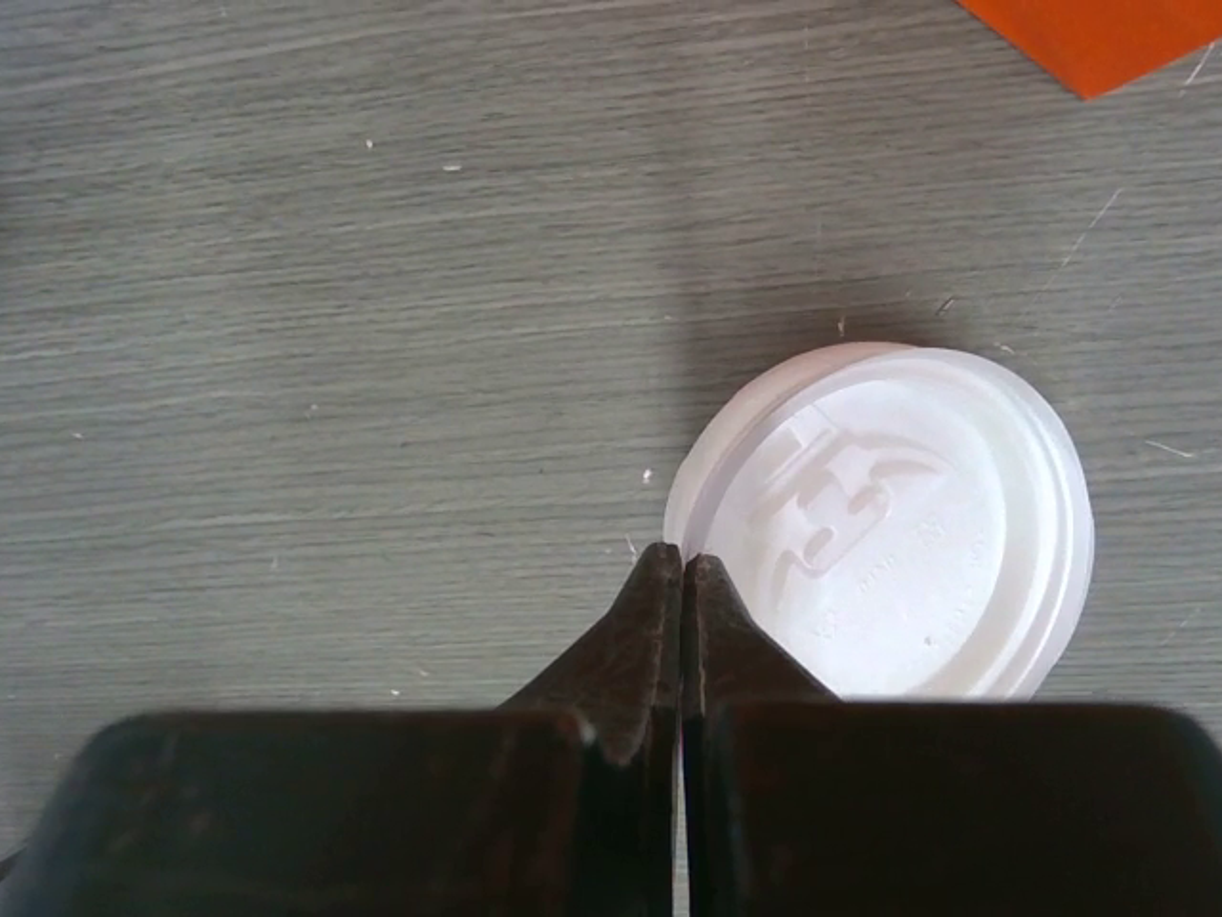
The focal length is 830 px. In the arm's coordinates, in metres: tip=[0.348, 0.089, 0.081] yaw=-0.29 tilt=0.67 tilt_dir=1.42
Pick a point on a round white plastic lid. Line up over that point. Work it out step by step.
Round white plastic lid: pixel (881, 486)
Spot straight below the gripper: (703, 519)
Error right in the picture ≈ 0.039 m
Error up in the picture ≈ 0.006 m
Picture right, in the arm's axes = (cos(yaw), sin(yaw)) = (cos(-0.29), sin(-0.29)) = (0.958, -0.286)
Picture up, in the arm's axes = (-sin(yaw), cos(yaw)) = (0.286, 0.958)
Move = error right × picture right + error up × picture up = 0.039 × (0.958, -0.286) + 0.006 × (0.286, 0.958) = (0.039, -0.005) m
Target = tip + move = (0.348, 0.089) + (0.039, -0.005) = (0.387, 0.084) m
Distance to move = √(0.039² + (-0.005)²) = 0.039 m
Lined up already (within 0.02 m)? 0.039 ≥ 0.02, so no
